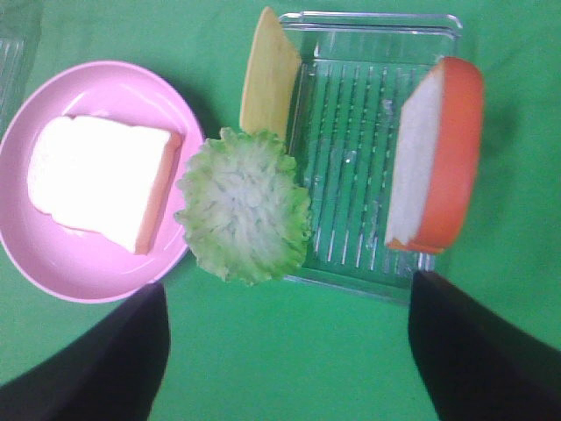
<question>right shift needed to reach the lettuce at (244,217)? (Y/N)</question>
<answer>N</answer>
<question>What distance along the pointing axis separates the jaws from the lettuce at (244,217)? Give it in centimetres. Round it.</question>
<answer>I'd say 18 centimetres.</answer>
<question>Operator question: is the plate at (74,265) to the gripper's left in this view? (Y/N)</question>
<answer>Y</answer>
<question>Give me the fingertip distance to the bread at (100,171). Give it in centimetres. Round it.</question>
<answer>About 31 centimetres from the bread at (100,171).</answer>
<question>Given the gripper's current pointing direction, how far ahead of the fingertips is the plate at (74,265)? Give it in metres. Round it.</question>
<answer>The plate at (74,265): 0.25 metres.</answer>
